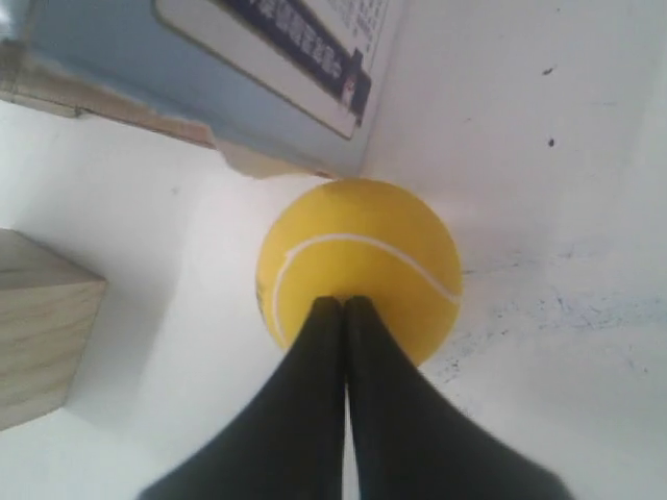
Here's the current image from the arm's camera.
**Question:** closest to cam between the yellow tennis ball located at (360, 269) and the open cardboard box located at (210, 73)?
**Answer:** Of the open cardboard box located at (210, 73) and the yellow tennis ball located at (360, 269), the one nearer the lens is the open cardboard box.

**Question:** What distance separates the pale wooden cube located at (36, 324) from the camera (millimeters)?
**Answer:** From the lens, the pale wooden cube located at (36, 324) is about 187mm away.

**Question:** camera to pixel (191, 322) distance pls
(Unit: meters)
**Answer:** The depth of pixel (191, 322) is 0.195m.

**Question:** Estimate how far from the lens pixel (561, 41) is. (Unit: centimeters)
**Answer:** From where the picture was taken, pixel (561, 41) is about 15.7cm away.

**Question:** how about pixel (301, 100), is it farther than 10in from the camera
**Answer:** no

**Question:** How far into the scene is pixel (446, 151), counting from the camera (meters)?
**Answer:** The distance between the lens and pixel (446, 151) is 0.166m.

